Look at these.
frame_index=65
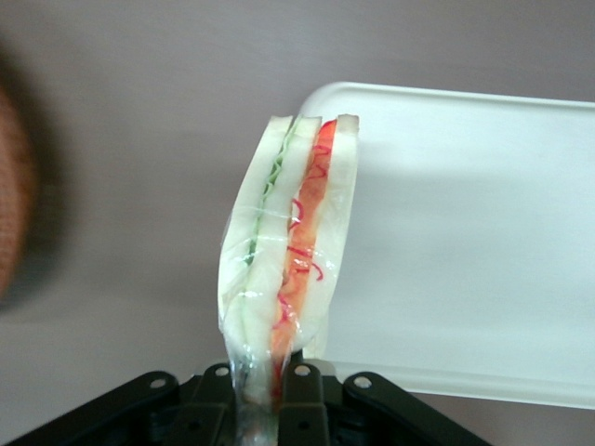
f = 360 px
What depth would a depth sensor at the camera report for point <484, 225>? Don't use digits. thirty centimetres
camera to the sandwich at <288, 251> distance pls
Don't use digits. thirteen centimetres
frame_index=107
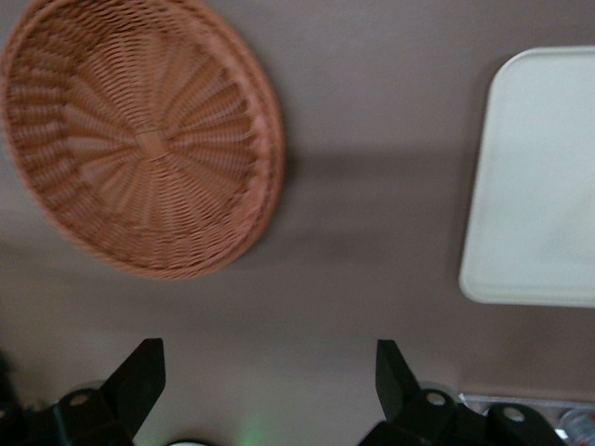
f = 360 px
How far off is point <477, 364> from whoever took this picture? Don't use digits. forty-seven centimetres
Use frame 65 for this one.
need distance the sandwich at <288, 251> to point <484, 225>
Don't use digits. twenty-three centimetres
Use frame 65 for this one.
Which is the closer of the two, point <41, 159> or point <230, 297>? point <230, 297>
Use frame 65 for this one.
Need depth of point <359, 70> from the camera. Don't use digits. twenty-seven centimetres
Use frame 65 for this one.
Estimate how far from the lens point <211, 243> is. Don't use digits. thirty-two centimetres
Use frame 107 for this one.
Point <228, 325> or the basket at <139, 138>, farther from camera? point <228, 325>
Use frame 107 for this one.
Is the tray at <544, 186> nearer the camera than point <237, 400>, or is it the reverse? the tray at <544, 186>
